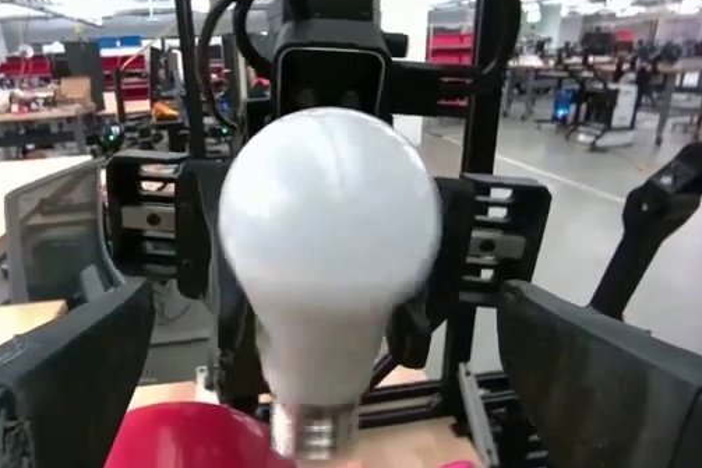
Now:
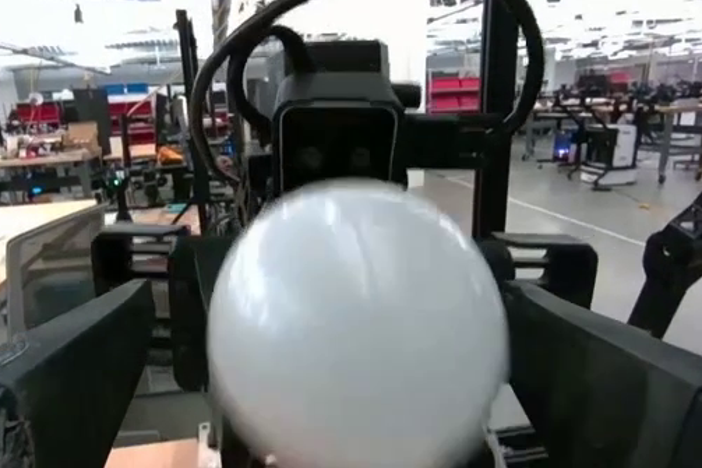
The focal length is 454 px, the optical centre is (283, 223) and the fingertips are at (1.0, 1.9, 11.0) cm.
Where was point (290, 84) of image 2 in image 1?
[290, 29]
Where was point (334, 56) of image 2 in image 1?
[330, 4]
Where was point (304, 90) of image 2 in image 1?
[302, 34]
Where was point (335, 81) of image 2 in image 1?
[330, 27]
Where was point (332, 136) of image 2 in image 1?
[325, 79]
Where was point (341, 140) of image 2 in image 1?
[333, 83]
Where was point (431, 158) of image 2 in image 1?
[416, 105]
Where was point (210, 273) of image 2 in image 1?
[212, 192]
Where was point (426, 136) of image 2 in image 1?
[411, 83]
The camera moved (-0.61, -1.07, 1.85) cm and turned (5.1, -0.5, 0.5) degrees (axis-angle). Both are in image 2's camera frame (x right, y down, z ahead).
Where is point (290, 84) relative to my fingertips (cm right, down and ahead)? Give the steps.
Same point in image 1: (290, 29)
Lens distortion: too large to triangulate
Depth ≈ 17.3 cm
Right of the camera = (x − centre x) × depth ÷ focal length = (290 − 283) × 17.3 ÷ 454 = 0.3 cm
Down from the camera = (y − centre y) × depth ÷ focal length = (84 − 223) × 17.3 ÷ 454 = -5.3 cm
Offset = (right, down, depth) − fingertips = (0.3, -5.3, 17.3) − (1.0, 1.9, 11.0) = (-0.7, -7.2, 6.3) cm
Between the fingers? no
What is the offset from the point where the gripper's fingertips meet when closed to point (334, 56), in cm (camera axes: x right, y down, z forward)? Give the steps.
Same point in image 1: (330, 4)
Lens distortion: small
With the camera's turn undone = (330, 4) rotated by (-5.1, 0.5, -0.5) degrees = (330, 51)
Shift in y = 51 − 56 = -5 px, too small to triangulate
Depth ≈ 18.8 cm
Right of the camera = (x − centre x) × depth ÷ focal length = (334 − 283) × 18.8 ÷ 454 = 2.1 cm
Down from the camera = (y − centre y) × depth ÷ focal length = (56 − 223) × 18.8 ÷ 454 = -6.9 cm
Offset = (right, down, depth) − fingertips = (2.1, -6.9, 18.8) − (1.0, 1.9, 11.0) = (1.1, -8.8, 7.8) cm
Between the fingers? no
